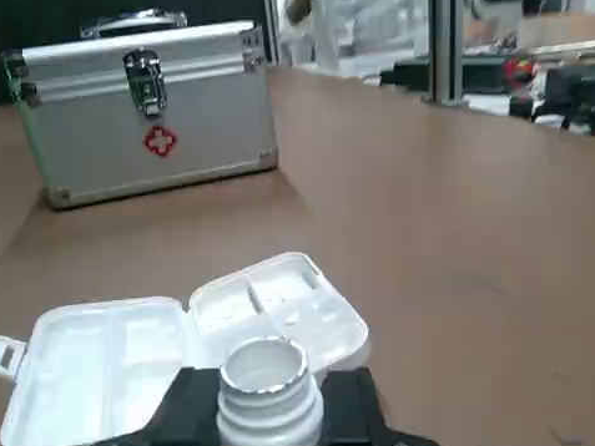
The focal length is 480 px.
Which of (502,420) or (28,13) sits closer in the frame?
(502,420)

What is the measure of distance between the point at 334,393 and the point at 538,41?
1.41 metres

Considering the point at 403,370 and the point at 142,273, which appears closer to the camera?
the point at 403,370

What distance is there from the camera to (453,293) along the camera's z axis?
11.07 inches

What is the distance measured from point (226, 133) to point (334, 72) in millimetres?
1025

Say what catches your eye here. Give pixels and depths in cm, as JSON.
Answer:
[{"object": "silver case", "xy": [139, 106], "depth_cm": 48.8}, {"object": "bottle", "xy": [267, 399], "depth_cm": 11.7}, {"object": "box", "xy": [127, 368], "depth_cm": 23.0}]

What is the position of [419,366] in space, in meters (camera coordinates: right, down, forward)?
(0.058, 0.069, 0.226)

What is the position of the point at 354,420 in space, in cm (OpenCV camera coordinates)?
(1.4, 4.8, 11.5)

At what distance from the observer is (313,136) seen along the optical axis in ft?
2.26

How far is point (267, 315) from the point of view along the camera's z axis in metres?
0.25

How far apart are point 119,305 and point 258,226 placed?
0.16m

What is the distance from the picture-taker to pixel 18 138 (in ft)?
3.23

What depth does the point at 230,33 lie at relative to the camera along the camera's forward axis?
49.0 cm

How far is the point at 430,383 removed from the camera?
21.6 centimetres

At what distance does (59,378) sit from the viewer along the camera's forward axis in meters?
0.22

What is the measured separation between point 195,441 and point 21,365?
0.484ft

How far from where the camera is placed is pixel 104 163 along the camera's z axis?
0.50m

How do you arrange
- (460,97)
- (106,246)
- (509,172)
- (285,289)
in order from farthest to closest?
(460,97)
(509,172)
(106,246)
(285,289)
